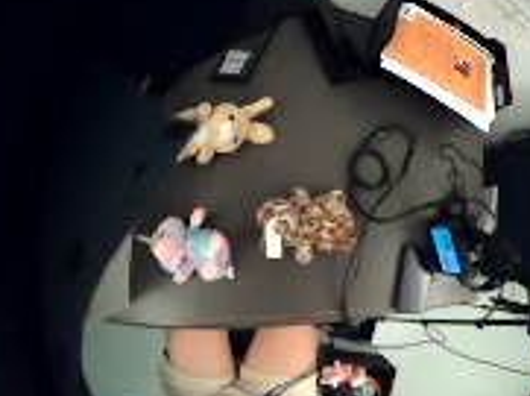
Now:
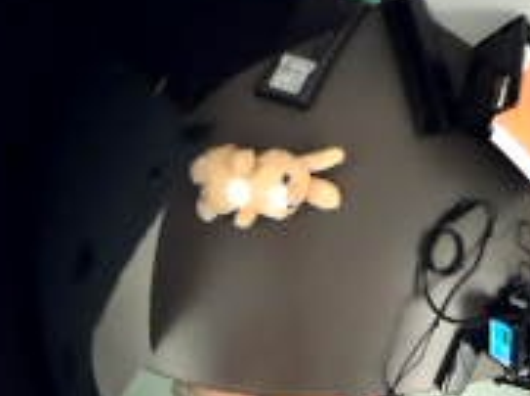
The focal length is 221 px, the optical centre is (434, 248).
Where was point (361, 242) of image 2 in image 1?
[296, 166]
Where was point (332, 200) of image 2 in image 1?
[266, 136]
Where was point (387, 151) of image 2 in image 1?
[310, 98]
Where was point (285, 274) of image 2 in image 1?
[236, 199]
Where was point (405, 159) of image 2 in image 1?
[325, 103]
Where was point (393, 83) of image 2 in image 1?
[310, 53]
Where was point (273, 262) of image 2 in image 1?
[227, 191]
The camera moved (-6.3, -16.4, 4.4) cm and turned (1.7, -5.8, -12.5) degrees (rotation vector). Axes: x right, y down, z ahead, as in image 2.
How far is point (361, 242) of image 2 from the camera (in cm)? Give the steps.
Match in image 1: (296, 166)
Lens distortion: too large to triangulate
Depth by eye ≈ 30.6 cm
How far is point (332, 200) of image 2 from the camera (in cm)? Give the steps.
Match in image 1: (266, 136)
Lens distortion: too large to triangulate
Depth by eye ≈ 24.1 cm
